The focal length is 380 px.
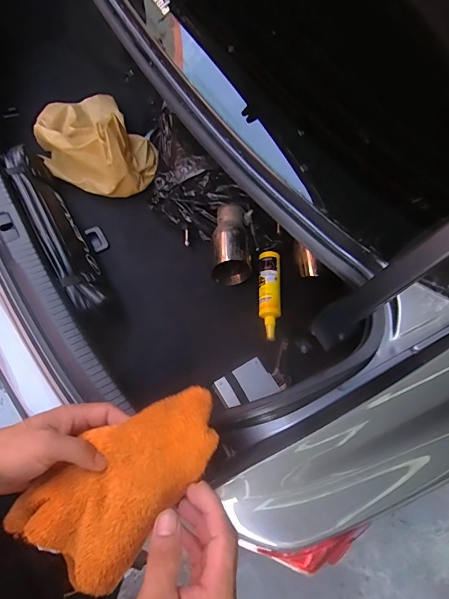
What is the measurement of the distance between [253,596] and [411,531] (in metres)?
0.557

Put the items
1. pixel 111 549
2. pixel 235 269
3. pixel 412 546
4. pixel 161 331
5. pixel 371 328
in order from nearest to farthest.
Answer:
pixel 111 549 → pixel 371 328 → pixel 161 331 → pixel 235 269 → pixel 412 546

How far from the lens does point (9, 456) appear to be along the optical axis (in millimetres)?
323

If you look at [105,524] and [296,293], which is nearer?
[105,524]

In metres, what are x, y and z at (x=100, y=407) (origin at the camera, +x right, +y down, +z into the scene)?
(-0.123, 0.106, 0.380)

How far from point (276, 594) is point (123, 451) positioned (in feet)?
3.456

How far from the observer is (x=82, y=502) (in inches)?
13.58

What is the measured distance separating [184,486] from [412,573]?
125.8cm

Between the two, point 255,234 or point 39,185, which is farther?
point 255,234

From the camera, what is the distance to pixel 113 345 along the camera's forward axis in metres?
0.863

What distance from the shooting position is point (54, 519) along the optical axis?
1.121ft

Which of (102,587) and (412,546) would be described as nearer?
(102,587)

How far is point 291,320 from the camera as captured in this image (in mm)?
960

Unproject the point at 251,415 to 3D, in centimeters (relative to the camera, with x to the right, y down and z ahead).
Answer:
(3.0, 12.5, 41.6)

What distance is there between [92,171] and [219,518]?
0.884 meters

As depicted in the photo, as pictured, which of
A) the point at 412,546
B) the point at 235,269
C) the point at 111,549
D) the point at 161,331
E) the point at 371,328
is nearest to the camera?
the point at 111,549

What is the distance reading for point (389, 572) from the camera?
3.940 ft

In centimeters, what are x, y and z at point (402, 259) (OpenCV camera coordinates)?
(15.3, -3.4, 33.1)

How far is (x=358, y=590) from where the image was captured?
116.8 cm

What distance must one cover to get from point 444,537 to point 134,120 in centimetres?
162.3

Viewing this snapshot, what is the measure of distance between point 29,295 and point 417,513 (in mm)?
1347

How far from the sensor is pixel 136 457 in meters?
0.342

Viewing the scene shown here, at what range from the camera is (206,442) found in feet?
1.150
